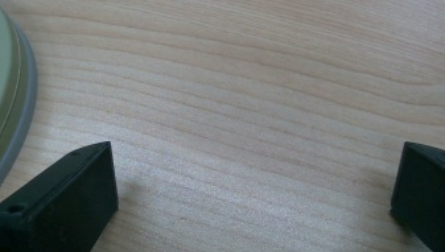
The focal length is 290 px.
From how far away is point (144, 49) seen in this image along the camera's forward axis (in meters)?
0.127

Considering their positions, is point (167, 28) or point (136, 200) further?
point (167, 28)

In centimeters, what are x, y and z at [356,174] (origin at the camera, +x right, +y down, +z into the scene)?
(4.6, 1.7, 9.7)

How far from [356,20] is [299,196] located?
89 mm

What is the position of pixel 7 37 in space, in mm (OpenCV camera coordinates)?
(-84, -35, 114)

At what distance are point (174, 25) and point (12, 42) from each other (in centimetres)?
6.5

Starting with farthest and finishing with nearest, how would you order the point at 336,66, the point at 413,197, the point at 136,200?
the point at 336,66, the point at 136,200, the point at 413,197

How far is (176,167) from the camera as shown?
0.331 feet

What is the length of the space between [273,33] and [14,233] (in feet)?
0.381

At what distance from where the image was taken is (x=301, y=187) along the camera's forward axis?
0.315 feet

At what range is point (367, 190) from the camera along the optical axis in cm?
9.5

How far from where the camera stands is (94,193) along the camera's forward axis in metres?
0.068

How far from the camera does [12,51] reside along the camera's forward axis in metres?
0.113

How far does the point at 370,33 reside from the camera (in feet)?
0.418

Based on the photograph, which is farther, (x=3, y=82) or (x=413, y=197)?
(x=3, y=82)

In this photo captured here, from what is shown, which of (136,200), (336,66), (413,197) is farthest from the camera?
(336,66)

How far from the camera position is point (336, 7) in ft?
0.446

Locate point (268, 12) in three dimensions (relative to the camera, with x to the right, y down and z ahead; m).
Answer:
(0.022, -0.053, 0.136)

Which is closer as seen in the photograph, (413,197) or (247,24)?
(413,197)

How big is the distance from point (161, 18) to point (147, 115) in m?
0.052

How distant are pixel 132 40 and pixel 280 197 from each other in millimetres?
93

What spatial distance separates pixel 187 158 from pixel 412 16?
123mm

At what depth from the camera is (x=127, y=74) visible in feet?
0.396
